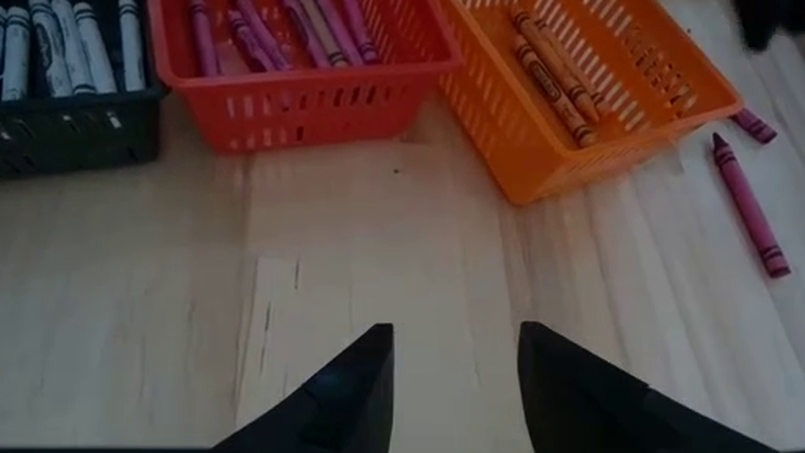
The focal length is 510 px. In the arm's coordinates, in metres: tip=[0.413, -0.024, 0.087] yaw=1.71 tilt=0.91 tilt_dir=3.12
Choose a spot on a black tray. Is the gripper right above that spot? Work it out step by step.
Black tray: at (28, 66)
Spot straight below the gripper: (388, 428)
Offset right in the image ≈ -0.167 m
Offset up in the image ≈ 0.144 m
Image right, in the arm's axes = (cos(yaw), sin(yaw)) = (cos(1.71), sin(1.71)) = (-0.139, 0.990)
Image up, in the arm's axes = (-sin(yaw), cos(yaw)) = (-0.990, -0.139)
Move = offset right × image right + offset up × image up = -0.167 × (-0.139, 0.990) + 0.144 × (-0.990, -0.139) = (-0.119, -0.185) m
Target = tip + move = (0.413, -0.024) + (-0.119, -0.185) = (0.294, -0.209) m
Distance to move = √((-0.119)² + (-0.185)²) = 0.220 m
Lined up (within 0.02 m)? 0.220 ≥ 0.02, so no
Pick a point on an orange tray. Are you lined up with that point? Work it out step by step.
Orange tray: at (592, 57)
Spot straight below the gripper: (388, 428)
Offset right in the image ≈ 0.111 m
Offset up in the image ≈ 0.208 m
Image right, in the arm's axes = (cos(yaw), sin(yaw)) = (cos(1.71), sin(1.71)) = (-0.139, 0.990)
Image up, in the arm's axes = (-sin(yaw), cos(yaw)) = (-0.990, -0.139)
Move = offset right × image right + offset up × image up = 0.111 × (-0.139, 0.990) + 0.208 × (-0.990, -0.139) = (-0.221, 0.081) m
Target = tip + move = (0.413, -0.024) + (-0.221, 0.081) = (0.192, 0.057) m
Distance to move = √((-0.221)² + 0.081²) = 0.235 m
Lined up (within 0.02 m)? 0.235 ≥ 0.02, so no
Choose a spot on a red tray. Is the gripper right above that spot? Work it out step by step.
Red tray: at (303, 43)
Spot straight below the gripper: (388, 428)
Offset right in the image ≈ -0.052 m
Offset up in the image ≈ 0.188 m
Image right, in the arm's axes = (cos(yaw), sin(yaw)) = (cos(1.71), sin(1.71)) = (-0.139, 0.990)
Image up, in the arm's axes = (-sin(yaw), cos(yaw)) = (-0.990, -0.139)
Move = offset right × image right + offset up × image up = -0.052 × (-0.139, 0.990) + 0.188 × (-0.990, -0.139) = (-0.179, -0.078) m
Target = tip + move = (0.413, -0.024) + (-0.179, -0.078) = (0.234, -0.102) m
Distance to move = √((-0.179)² + (-0.078)²) = 0.195 m
Lined up (within 0.02 m)? 0.195 ≥ 0.02, so no
